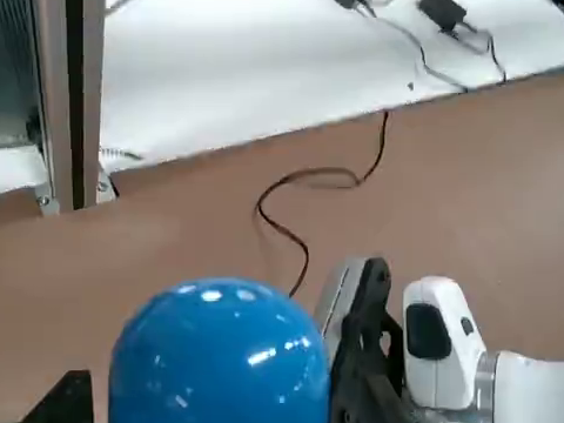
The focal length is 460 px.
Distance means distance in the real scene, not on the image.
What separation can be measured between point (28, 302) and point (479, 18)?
1.03 metres

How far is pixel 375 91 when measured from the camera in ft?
2.46

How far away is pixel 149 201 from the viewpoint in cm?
49.3

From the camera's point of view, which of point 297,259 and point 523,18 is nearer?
point 297,259

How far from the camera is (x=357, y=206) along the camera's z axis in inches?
23.63

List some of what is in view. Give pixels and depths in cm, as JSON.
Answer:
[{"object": "blue lampshade", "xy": [217, 402], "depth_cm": 10.8}]

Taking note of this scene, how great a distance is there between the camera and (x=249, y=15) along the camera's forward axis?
2.429ft

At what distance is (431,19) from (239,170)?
24.23 inches

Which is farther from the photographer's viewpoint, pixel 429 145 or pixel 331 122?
pixel 429 145

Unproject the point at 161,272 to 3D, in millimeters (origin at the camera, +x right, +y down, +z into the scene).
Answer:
(-123, 62, 456)

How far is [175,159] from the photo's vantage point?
53.6 cm

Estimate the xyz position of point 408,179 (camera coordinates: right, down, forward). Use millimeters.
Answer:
(178, -45, 662)

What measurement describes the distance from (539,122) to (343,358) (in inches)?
32.08

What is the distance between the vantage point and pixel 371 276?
271 mm

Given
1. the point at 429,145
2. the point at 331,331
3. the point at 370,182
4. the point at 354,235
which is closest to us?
the point at 331,331

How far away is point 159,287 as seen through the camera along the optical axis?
44.7cm

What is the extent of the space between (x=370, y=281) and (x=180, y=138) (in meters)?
0.36

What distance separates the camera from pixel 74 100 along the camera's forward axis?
1.070 ft
